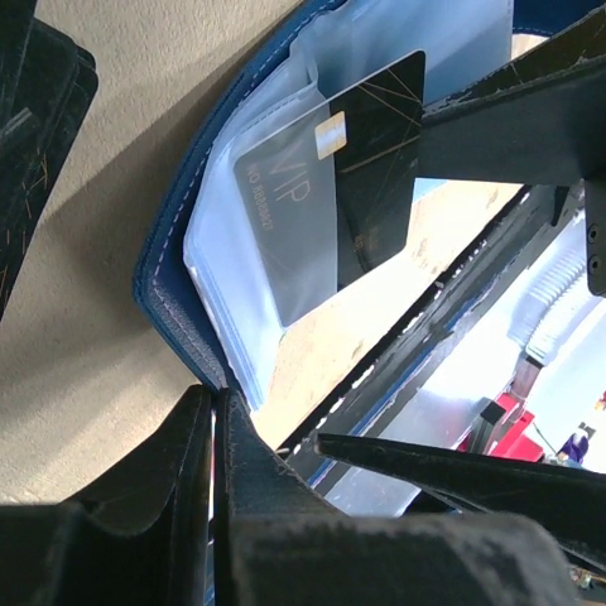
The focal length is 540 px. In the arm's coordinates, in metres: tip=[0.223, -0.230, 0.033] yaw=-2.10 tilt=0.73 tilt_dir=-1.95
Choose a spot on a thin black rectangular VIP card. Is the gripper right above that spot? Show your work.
Thin black rectangular VIP card: at (326, 177)
Where the gripper would land: (155, 341)
Error right in the picture ≈ 0.045 m
Error up in the picture ≈ 0.047 m
Picture right, in the arm's axes = (cos(yaw), sin(yaw)) = (cos(-2.10), sin(-2.10)) = (-0.505, -0.863)
Picture up, in the arm's axes = (-sin(yaw), cos(yaw)) = (0.863, -0.505)
Move = error right × picture right + error up × picture up = 0.045 × (-0.505, -0.863) + 0.047 × (0.863, -0.505) = (0.018, -0.063) m
Target = tip + move = (0.223, -0.230) + (0.018, -0.063) = (0.241, -0.293) m
Length of the move = √(0.018² + (-0.063)²) = 0.066 m
Lined up (within 0.02 m)? 0.066 ≥ 0.02, so no
